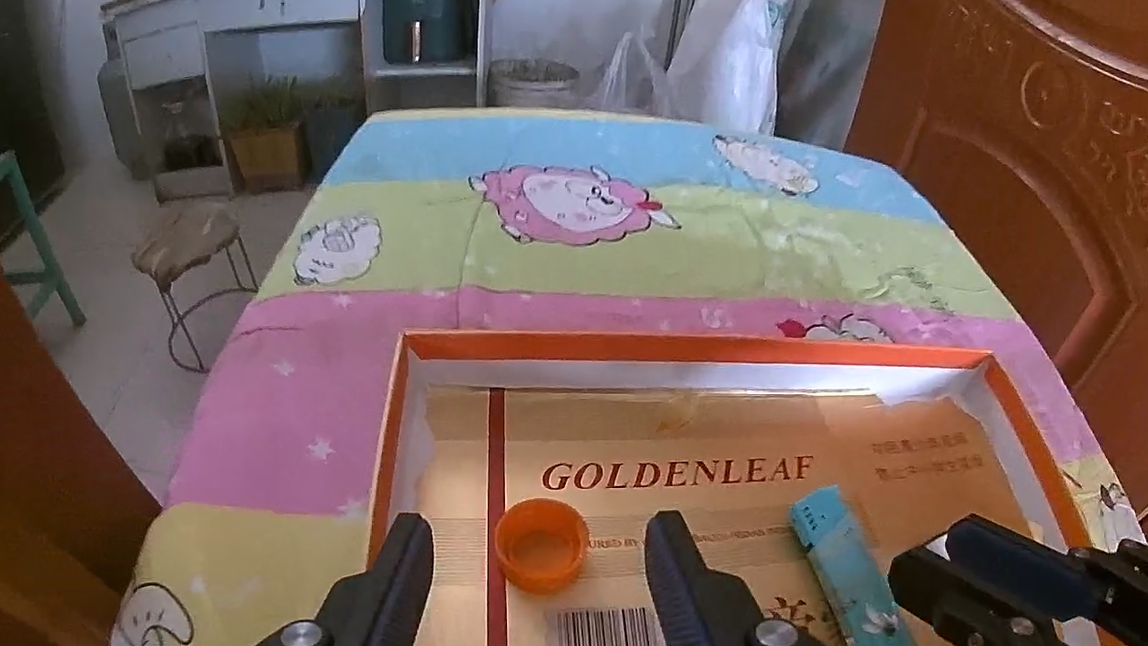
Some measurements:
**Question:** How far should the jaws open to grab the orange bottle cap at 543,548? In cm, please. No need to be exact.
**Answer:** Maybe 3 cm.

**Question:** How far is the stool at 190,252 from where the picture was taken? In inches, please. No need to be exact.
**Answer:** Approximately 37 in.

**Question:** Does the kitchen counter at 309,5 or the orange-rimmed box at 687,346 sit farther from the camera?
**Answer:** It's the kitchen counter.

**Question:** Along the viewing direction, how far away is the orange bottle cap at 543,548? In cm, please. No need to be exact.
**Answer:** Its depth is about 18 cm.

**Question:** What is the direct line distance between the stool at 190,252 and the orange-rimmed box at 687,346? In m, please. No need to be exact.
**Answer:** They're about 1.06 m apart.

